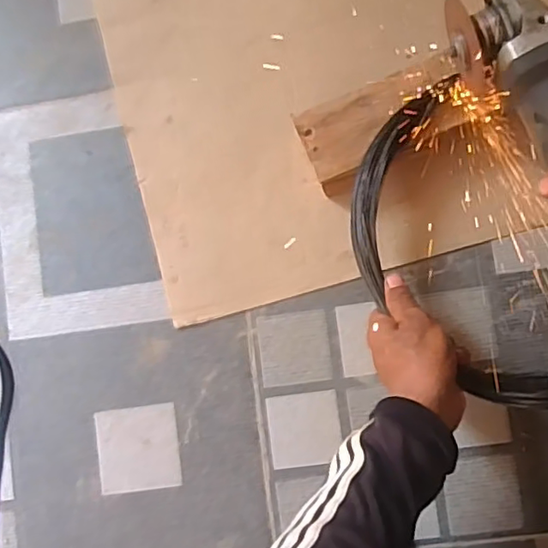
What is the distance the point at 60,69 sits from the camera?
0.70 m

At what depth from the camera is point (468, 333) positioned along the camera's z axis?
21.64 inches

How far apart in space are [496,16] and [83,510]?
1.969 feet

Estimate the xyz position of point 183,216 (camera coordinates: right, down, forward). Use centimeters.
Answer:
(-9.2, -5.8, 62.6)

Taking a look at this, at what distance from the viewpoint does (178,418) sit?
1.972 feet

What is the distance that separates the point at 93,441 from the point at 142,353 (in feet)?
0.34

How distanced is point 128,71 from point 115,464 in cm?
41.7

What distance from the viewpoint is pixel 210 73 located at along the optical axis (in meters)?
0.65

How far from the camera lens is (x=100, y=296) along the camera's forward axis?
635 mm

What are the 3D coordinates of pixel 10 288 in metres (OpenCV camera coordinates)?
(-0.280, 0.018, 0.654)

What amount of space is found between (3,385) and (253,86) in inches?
16.11

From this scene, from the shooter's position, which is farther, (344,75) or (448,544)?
(344,75)

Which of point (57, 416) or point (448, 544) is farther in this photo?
point (57, 416)

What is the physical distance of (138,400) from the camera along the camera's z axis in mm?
615

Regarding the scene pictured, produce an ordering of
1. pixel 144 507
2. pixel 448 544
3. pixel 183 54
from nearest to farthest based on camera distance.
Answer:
pixel 448 544 < pixel 144 507 < pixel 183 54

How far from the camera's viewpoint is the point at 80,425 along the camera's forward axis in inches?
24.18

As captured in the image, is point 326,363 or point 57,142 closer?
point 326,363

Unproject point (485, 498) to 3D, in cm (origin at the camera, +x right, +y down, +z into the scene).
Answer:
(20.4, 21.7, 53.2)

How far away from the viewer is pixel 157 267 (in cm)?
63.4

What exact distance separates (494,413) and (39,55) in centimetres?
62.5

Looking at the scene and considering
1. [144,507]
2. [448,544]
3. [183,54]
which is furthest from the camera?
[183,54]

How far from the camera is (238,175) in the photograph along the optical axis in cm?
62.6

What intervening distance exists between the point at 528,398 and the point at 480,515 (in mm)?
153
